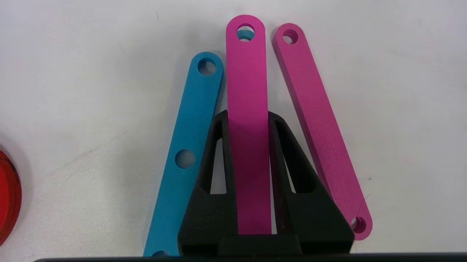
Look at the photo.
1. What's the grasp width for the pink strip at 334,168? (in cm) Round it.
2cm
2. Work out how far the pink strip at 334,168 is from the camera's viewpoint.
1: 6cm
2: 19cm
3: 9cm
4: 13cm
4
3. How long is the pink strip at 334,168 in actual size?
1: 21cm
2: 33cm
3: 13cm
3
